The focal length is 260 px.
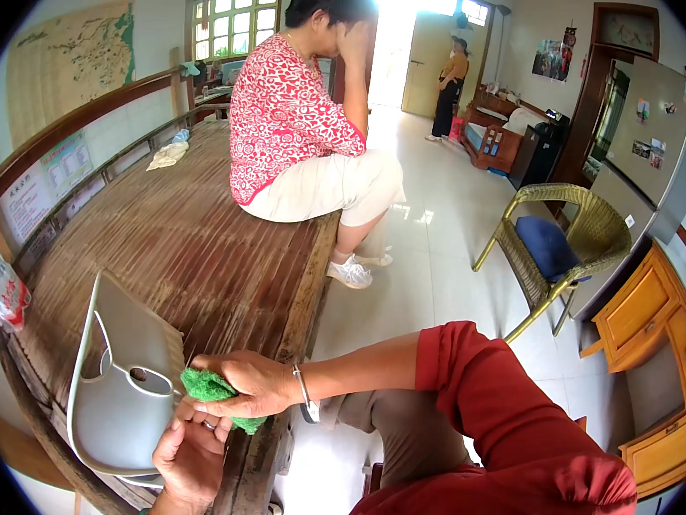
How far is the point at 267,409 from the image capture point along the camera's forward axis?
0.237 m

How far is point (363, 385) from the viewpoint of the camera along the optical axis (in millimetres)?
271

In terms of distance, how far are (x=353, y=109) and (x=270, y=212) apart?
356mm

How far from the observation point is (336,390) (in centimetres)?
26.6

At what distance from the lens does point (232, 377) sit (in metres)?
0.238

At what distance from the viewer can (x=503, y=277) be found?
1.472 metres

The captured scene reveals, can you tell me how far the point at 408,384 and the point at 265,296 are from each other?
15.59 inches

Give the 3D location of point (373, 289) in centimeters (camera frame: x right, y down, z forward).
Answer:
(14.5, 15.2, 125.1)

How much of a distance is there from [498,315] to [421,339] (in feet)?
4.069

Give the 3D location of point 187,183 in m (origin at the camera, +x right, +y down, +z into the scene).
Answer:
(-0.654, -0.306, 0.929)

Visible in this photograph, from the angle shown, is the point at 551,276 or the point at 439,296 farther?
the point at 439,296

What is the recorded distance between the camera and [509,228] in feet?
3.775

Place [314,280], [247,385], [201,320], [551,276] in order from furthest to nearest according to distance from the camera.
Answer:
[551,276] → [314,280] → [201,320] → [247,385]

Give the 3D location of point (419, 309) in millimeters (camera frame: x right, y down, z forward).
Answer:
(373, 252, 1227)

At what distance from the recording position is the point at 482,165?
285.9cm

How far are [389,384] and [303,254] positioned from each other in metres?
0.466

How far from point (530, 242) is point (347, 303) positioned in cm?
90.5

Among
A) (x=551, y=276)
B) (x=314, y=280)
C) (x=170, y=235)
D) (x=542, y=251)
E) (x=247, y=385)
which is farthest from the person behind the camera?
(x=542, y=251)

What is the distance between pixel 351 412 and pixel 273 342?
0.204 m

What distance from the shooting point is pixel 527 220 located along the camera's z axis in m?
1.092

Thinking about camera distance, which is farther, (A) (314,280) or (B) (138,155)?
(B) (138,155)

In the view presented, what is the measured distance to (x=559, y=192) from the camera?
3.405 ft

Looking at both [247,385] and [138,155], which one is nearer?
[247,385]
